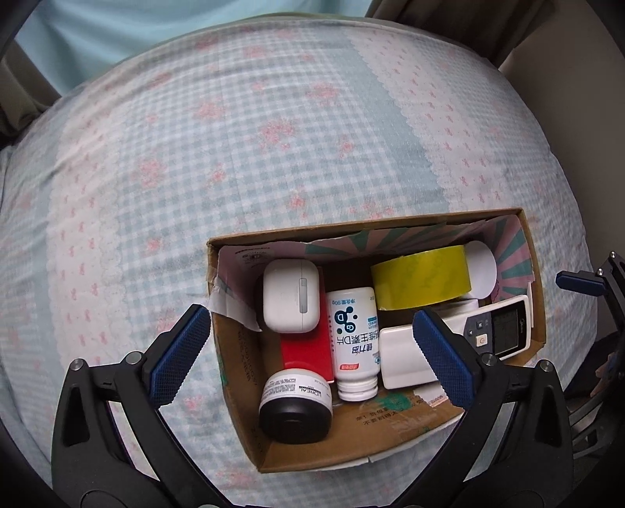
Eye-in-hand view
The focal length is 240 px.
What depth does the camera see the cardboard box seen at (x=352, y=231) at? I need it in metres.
0.170
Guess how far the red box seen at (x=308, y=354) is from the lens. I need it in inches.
7.6
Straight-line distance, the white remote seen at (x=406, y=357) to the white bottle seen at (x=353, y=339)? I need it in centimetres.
5.0
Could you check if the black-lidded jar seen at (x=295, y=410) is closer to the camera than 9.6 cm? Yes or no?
no
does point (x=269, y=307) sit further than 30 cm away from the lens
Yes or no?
no
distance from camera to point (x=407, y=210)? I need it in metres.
0.287
